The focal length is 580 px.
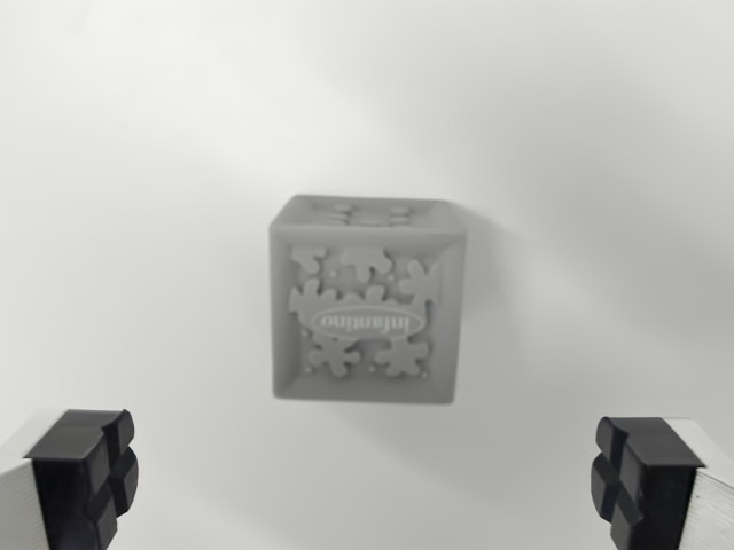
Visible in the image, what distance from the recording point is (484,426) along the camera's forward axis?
23.9 centimetres

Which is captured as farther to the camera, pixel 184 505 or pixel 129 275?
pixel 184 505

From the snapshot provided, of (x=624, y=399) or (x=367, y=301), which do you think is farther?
(x=624, y=399)

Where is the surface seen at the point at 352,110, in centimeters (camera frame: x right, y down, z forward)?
(-0.8, -5.8, 20.2)

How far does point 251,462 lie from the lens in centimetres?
24.3

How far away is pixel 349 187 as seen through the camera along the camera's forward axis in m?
0.210

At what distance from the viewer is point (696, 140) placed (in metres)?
0.205

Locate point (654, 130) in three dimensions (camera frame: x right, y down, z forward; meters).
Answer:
(0.097, -0.051, 0.204)

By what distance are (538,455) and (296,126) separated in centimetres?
16.4

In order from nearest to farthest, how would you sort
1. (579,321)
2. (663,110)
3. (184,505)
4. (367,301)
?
(367,301) < (663,110) < (579,321) < (184,505)

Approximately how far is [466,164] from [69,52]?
0.459 feet

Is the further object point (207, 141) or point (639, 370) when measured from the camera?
point (639, 370)

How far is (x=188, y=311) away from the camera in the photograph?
0.732ft

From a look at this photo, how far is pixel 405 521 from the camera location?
254mm

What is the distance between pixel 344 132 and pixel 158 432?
0.142 m

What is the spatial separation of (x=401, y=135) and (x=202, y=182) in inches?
2.88

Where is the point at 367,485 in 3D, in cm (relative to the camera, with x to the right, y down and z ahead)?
(-0.3, 8.9, 24.8)

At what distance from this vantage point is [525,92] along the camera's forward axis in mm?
200

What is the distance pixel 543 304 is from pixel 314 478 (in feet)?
0.391

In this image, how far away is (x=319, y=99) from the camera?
0.659 ft

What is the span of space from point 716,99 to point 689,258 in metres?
0.057

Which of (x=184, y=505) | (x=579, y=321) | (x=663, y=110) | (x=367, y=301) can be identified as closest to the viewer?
(x=367, y=301)

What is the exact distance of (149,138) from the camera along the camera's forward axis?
0.670ft
